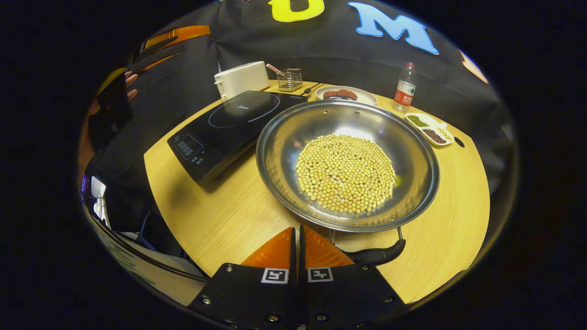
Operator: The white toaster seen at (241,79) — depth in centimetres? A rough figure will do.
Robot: 43 centimetres
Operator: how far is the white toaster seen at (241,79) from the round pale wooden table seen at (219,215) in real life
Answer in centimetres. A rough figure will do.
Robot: 53 centimetres
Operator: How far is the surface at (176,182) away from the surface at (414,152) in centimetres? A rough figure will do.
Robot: 49 centimetres
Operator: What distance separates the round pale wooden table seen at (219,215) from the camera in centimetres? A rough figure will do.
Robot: 20 centimetres
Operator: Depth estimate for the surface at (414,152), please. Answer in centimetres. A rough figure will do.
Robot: 20 centimetres
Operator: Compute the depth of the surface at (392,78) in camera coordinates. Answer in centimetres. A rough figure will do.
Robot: 38 centimetres
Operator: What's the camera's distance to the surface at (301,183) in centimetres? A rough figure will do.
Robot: 22 centimetres
